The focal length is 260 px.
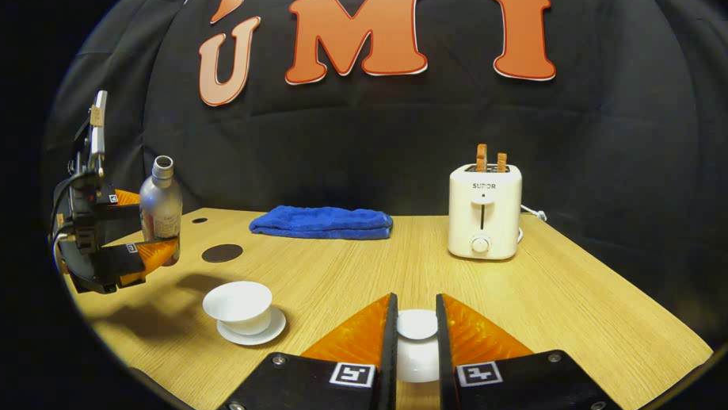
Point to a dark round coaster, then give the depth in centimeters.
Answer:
(222,254), 51.0 centimeters

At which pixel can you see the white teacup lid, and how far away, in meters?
(417,329), 0.121 meters

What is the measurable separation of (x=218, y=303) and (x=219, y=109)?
75.6 centimetres

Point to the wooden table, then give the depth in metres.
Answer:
[577, 323], 0.185 metres

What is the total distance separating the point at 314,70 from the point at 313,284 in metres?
0.586

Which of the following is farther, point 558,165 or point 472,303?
point 558,165

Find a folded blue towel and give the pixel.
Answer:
[322,222]

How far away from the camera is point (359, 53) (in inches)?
21.11

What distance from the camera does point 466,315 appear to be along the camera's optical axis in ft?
0.398

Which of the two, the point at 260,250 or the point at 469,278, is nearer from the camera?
the point at 469,278

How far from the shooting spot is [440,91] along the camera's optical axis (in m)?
0.524

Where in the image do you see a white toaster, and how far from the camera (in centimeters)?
[485, 212], 36.8 centimeters

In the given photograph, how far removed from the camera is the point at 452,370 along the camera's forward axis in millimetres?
76

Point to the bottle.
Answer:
[160, 203]

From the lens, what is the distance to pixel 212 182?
0.837 m

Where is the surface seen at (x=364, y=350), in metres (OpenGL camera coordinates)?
(-0.004, -0.075, -0.099)

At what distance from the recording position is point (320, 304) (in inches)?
13.04

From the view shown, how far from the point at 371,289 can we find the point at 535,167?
1.681 ft

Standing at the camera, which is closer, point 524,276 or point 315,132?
point 524,276

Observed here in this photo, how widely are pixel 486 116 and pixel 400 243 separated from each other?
15.43 inches

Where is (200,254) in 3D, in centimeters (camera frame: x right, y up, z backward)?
(-39.1, -13.8, -50.0)

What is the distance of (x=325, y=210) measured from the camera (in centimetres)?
72.4

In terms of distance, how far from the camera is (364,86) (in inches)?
22.54
